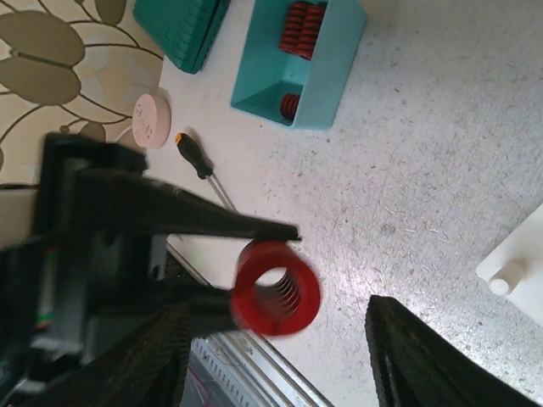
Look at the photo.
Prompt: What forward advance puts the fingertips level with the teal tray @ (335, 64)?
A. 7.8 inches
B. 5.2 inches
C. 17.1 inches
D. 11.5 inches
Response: D.

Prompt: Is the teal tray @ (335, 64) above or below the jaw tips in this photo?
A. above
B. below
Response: A.

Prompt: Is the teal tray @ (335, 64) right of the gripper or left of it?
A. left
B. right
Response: B.

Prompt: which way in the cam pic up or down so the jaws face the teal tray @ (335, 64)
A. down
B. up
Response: B.

